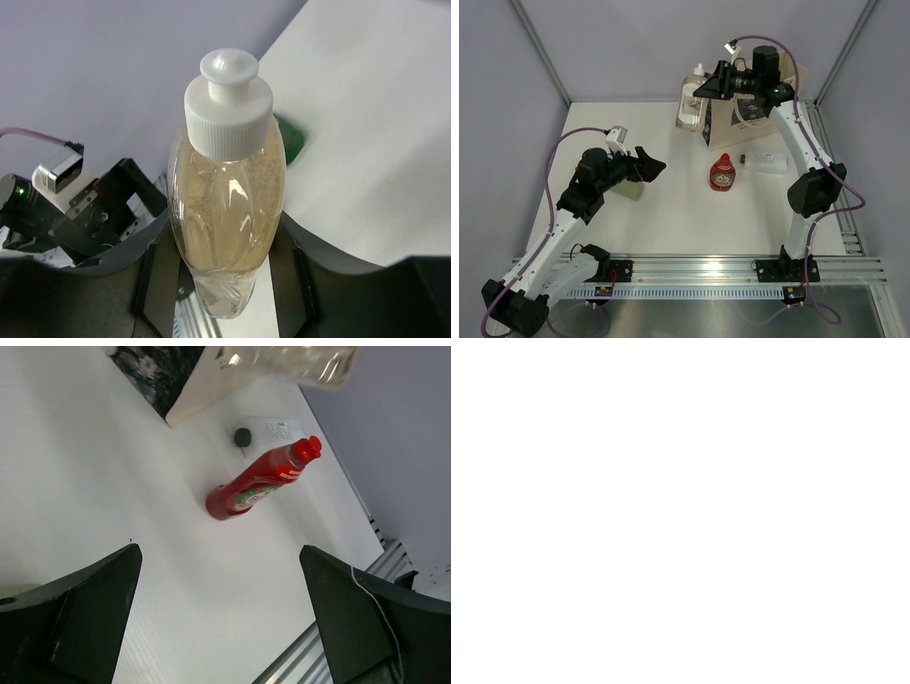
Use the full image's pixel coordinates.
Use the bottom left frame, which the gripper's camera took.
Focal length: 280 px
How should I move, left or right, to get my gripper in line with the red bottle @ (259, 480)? right
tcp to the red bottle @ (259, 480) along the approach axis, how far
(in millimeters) 191mm
